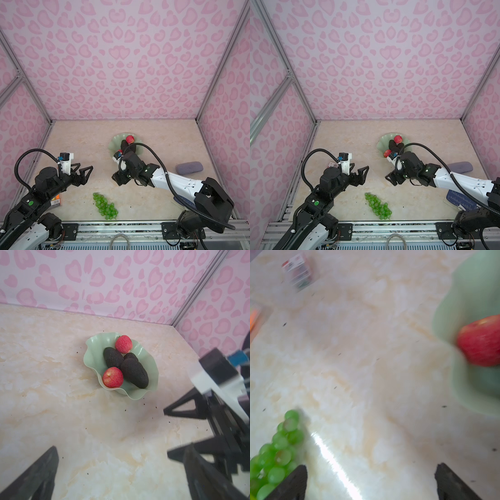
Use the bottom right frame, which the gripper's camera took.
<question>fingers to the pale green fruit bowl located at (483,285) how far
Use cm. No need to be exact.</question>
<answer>It's 24 centimetres.</answer>
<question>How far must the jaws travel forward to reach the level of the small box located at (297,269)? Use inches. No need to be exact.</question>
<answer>About 12 inches along the axis.</answer>
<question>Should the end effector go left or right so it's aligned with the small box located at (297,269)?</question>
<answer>Pretty sure it's left.</answer>
